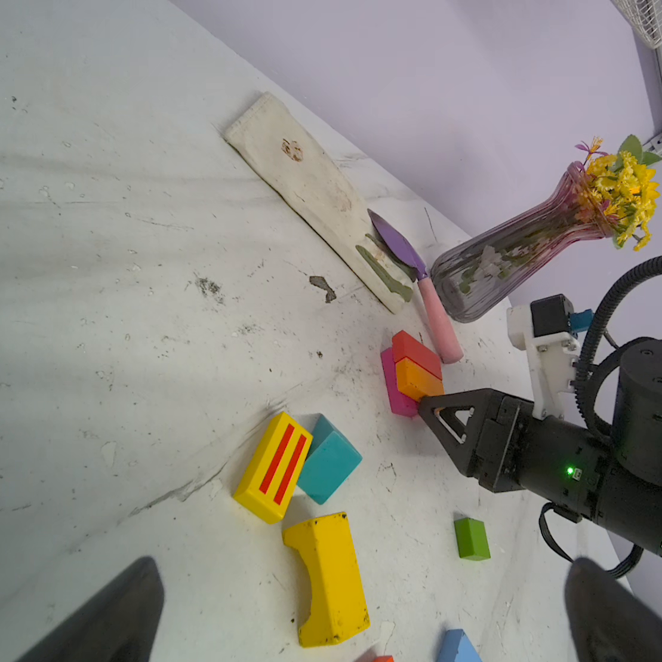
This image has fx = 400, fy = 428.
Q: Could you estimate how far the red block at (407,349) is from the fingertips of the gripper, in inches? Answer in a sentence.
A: Measured from the fingertips, the red block at (407,349) is 11.8 inches away.
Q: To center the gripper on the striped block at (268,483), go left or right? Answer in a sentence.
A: The side of the gripper that the striped block at (268,483) is on is the left.
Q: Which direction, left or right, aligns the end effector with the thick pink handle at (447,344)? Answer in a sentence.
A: Measured against the claw, the thick pink handle at (447,344) lies right.
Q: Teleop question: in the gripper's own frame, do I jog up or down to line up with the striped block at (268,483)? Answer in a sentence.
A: To aim directly at the striped block at (268,483), the end effector must shift, in its own frame, down.
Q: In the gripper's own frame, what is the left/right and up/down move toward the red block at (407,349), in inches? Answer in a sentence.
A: In the gripper frame, pointing the fingers straight at the red block at (407,349) calls for a shift of 1.6 inches to the right and 3.2 inches down.
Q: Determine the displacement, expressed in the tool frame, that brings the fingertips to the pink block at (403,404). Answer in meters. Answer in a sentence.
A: The hand-frame displacement from the fingertips to the pink block at (403,404) is 0.037 meters to the right, 0.118 meters down and 0.249 meters forward.
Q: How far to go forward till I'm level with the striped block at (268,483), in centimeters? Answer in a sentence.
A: Moving straight along its axis, the tool tip reaches the level of the striped block at (268,483) after 11.5 centimeters.
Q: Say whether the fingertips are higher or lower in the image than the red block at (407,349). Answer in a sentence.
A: The fingertips are lower in the image.
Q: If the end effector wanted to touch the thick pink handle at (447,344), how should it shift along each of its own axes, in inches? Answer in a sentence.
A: In gripper coordinates, the offset from the fingertips to the thick pink handle at (447,344) is 4.0 inches to the right, 4.8 inches down and 14.8 inches forward.
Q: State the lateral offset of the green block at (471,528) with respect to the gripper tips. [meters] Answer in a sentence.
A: To line the gripper up with the green block at (471,528), it needs to move 0.097 meters to the right.
